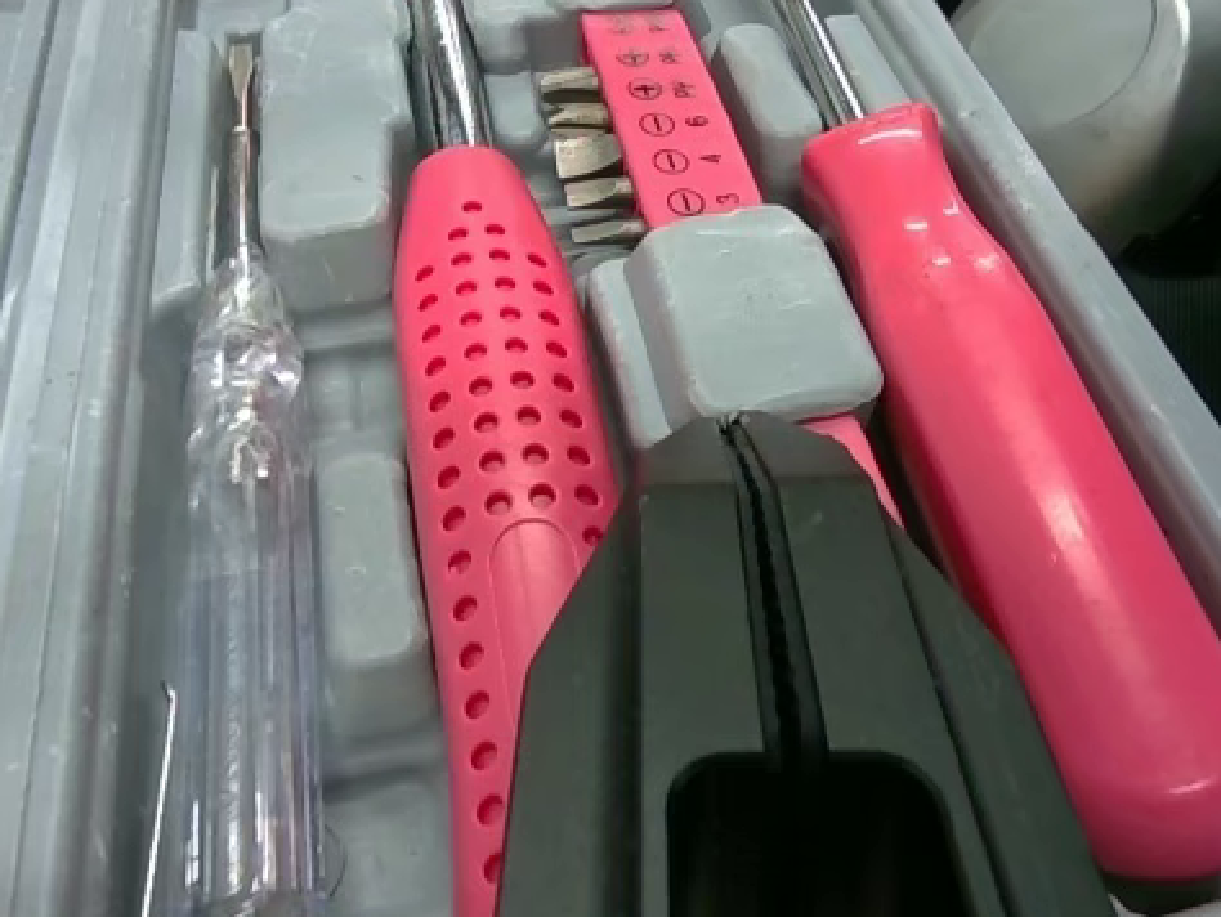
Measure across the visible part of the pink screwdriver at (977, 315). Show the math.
Real size ≈ 2.0 cm
Endpoints: (883, 365), (1032, 288)
Size in the image = √((1032 − 883)² + (365 − 288)²) = 168 px
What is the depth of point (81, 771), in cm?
8.1
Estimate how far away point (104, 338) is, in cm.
10.5
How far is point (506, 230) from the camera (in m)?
0.119
